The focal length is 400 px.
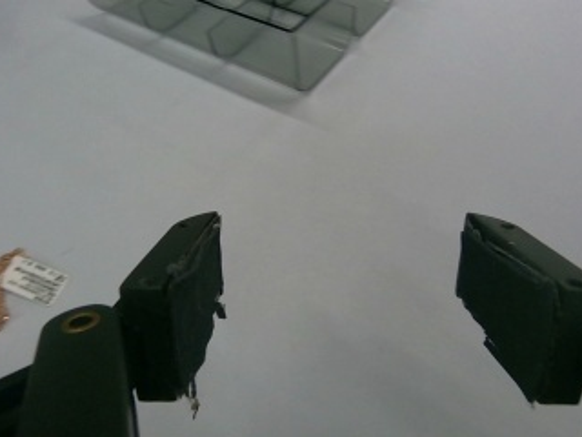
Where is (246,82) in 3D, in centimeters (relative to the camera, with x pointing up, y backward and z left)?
(8.2, -23.9, 2.6)

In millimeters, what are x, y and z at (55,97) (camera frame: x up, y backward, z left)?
(75, -250, 146)

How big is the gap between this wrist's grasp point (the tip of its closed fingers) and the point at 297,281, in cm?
6.2

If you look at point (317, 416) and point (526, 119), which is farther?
point (526, 119)

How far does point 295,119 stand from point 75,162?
0.122m

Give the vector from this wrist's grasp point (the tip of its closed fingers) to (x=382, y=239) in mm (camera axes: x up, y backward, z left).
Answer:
(-3, -64, -28)

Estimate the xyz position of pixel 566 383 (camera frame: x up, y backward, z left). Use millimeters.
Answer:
(-29, -68, -49)

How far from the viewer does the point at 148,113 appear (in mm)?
233

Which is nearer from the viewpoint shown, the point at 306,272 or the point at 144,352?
the point at 144,352

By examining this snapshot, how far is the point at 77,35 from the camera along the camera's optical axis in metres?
0.283

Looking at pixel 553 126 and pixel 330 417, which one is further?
pixel 553 126

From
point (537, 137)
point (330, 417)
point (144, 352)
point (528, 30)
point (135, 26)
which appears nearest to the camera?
point (144, 352)

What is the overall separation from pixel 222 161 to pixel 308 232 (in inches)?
2.49

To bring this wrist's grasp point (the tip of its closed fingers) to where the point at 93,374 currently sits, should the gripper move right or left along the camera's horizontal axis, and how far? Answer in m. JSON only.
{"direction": "left", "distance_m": 0.041}

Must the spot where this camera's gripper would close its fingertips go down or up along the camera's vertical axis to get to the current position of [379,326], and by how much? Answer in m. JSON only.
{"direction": "down", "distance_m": 0.037}

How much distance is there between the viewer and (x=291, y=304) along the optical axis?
0.165 m

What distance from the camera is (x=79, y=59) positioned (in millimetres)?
268

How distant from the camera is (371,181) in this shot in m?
0.192

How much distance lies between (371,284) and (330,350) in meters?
0.032

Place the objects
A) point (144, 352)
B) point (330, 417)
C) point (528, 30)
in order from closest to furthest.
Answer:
point (144, 352)
point (330, 417)
point (528, 30)

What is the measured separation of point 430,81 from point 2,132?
252 millimetres

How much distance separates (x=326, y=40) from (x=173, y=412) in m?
0.218

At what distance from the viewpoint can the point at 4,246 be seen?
7.68 inches

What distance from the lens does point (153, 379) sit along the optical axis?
0.072 m

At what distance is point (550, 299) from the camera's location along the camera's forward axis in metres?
0.066

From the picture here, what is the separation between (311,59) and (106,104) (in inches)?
5.00

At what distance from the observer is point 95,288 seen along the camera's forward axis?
0.585ft
